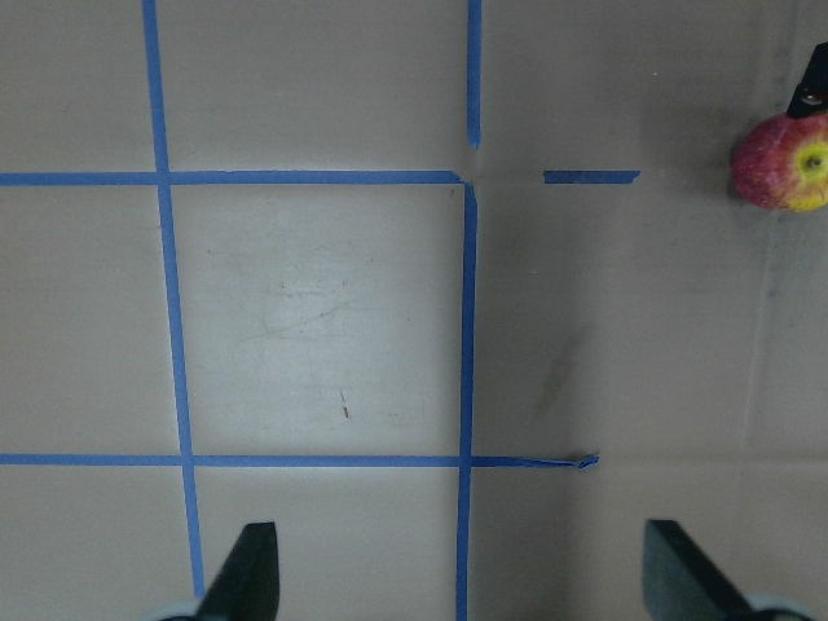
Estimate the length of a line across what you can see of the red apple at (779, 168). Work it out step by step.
Actual size ≈ 6.4 cm
Opposite edges: (779, 115), (779, 208)
Apparent size = 208 - 115 = 93 px
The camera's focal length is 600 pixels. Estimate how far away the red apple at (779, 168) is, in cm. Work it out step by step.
Distance from the camera = focal length * actual size / apparent size = 600 * 6.4 / 93 = 41.3 cm
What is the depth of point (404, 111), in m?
0.45
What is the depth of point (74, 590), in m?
0.54
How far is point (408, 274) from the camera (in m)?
0.48
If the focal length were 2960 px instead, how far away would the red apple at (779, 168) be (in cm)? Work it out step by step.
Distance from the camera = focal length * actual size / apparent size = 2960 * 6.4 / 93 = 203.7 cm
